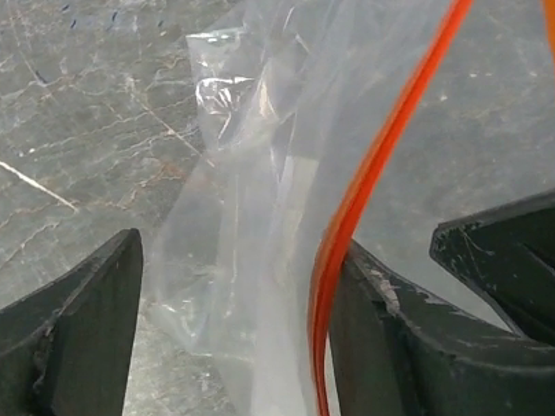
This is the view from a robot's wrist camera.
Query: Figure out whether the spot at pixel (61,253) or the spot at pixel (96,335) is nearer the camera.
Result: the spot at pixel (96,335)
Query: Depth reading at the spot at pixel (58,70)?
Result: approximately 337 millimeters
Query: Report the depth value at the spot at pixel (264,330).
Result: approximately 323 millimeters
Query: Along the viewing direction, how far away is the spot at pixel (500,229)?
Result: approximately 163 millimeters
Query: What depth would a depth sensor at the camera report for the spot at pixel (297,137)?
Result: approximately 343 millimeters
